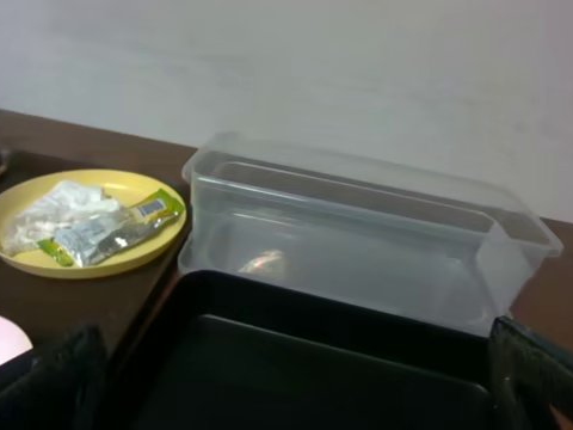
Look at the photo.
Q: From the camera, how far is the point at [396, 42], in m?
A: 0.512
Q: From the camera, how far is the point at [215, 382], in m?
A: 0.271
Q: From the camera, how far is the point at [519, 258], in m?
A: 0.309
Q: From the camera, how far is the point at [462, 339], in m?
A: 0.293
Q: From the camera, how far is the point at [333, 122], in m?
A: 0.576
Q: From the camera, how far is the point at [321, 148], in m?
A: 0.600
